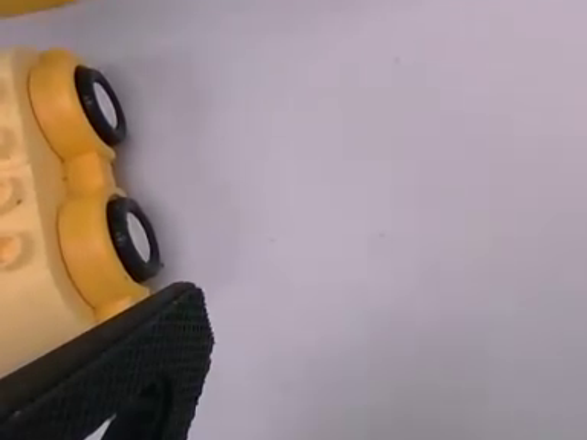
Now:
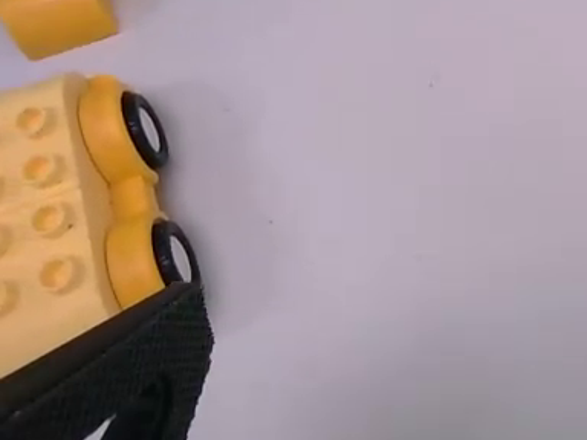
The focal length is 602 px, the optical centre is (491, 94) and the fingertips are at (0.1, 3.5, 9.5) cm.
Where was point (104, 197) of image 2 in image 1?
[57, 173]
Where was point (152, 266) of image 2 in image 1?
[107, 242]
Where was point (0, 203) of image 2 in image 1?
out of view
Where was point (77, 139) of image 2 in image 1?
[26, 114]
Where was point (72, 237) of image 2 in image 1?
[21, 213]
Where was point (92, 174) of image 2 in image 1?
[43, 150]
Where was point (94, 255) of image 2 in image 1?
[44, 232]
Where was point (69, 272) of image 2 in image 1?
[18, 248]
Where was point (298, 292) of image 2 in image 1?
[260, 269]
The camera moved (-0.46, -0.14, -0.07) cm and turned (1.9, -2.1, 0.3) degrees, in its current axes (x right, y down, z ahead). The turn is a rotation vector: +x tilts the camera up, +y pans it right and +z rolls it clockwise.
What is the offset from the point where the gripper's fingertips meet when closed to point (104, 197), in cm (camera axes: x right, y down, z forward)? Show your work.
Match in image 1: (57, 173)
Lens distortion: small
With the camera's turn undone = (57, 173) rotated by (-1.9, 2.1, -0.3) degrees = (88, 193)
Disparity in x = 88 - 104 = -16 px
Pixels from centre = 88 - 491 = -403 px
Depth = (focal length * move right - pixels from centre * move ahead) / disparity = (602 * (-0.46) - (-403) * (-0.07)) / (-16) = (-276.92 - 28.21) / (-16) = -305.13 / (-16) = 19.1 cm
Right of the camera = (x - centre x) * depth / focal length = (104 - 491) * 19.1 / 602 = -12.3 cm
Down from the camera = (y - centre y) * depth / focal length = (197 - 94) * 19.1 / 602 = 3.3 cm
From the fingertips = (right, down, depth) - fingertips = (-12.3, 3.3, 19.1) - (0.1, 3.5, 9.5) = (-12.4, -0.2, 9.6) cm
Between the fingers? no
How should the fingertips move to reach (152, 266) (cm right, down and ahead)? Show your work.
Match in image 1: (107, 242)
Lens distortion: small
With the camera's turn undone = (107, 242) rotated by (-1.9, 2.1, -0.3) degrees = (135, 262)
Disparity in x = 135 - 152 = -17 px
Pixels from centre = 135 - 491 = -356 px
Depth = (focal length * move right - pixels from centre * move ahead) / disparity = (602 * (-0.46) - (-356) * (-0.07)) / (-17) = (-276.92 - 24.92) / (-17) = -301.84 / (-17) = 17.8 cm
Right of the camera: about -10.2 cm
Down from the camera: about 5.2 cm
From the fingertips = (right, down, depth) - fingertips = (-10.2, 5.2, 17.8) - (0.1, 3.5, 9.5) = (-10.3, 1.7, 8.3) cm
Between the fingers? no
